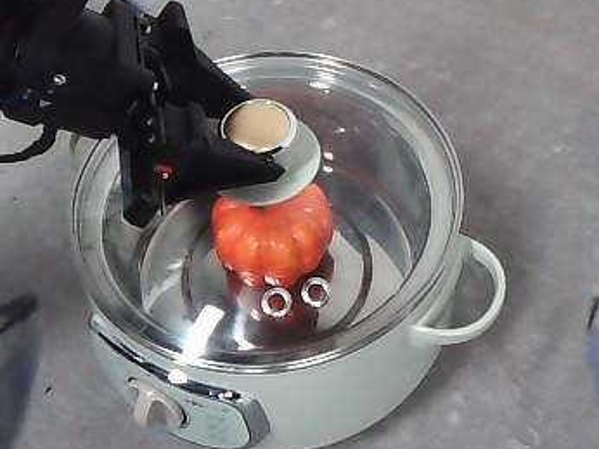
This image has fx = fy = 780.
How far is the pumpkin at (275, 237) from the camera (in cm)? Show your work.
Physical size ~ 7.7 cm
Edge pixels: (216, 246), (332, 230)
Apparent size = sqrt((332 - 216)**2 + (246 - 230)**2) = 117 px
Distance from the camera = focal length * physical size / apparent size = 780 * 7.7 / 117 = 51.3 cm
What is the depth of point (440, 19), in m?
0.781
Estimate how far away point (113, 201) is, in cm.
51.0
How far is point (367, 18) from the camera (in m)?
0.787
